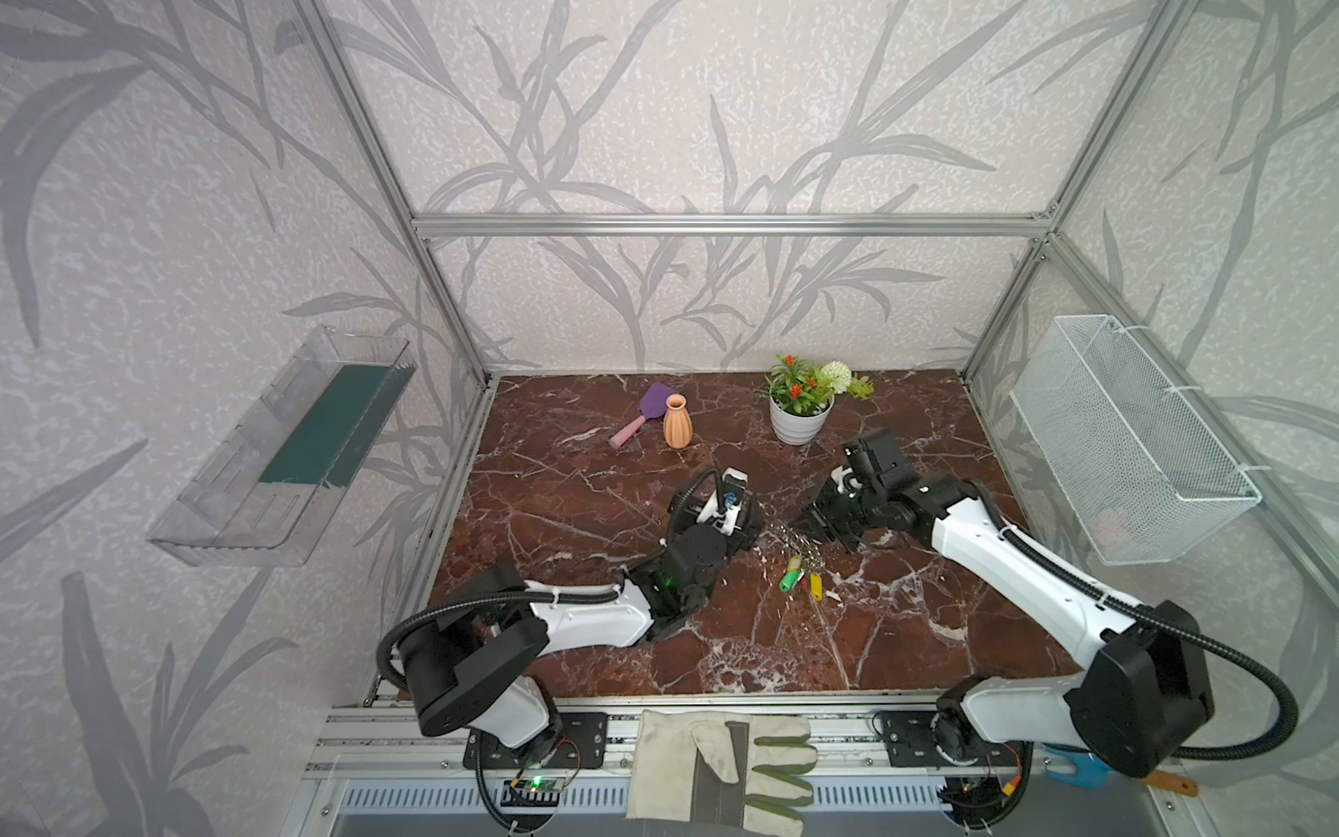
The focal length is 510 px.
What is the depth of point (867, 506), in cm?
67.5
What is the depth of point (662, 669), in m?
0.82
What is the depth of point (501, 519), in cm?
98.7
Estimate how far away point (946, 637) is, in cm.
84.7
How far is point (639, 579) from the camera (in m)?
0.65
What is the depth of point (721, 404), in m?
1.18
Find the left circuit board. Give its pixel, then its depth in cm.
(535, 787), 71.5 cm
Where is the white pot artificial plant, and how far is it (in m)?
(802, 396), 0.993 m
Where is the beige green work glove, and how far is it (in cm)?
(699, 768), 72.2 cm
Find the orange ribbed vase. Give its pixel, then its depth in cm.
(678, 428), 103.4 cm
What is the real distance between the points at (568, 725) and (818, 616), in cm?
42.7
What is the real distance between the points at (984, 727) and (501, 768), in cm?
65.1
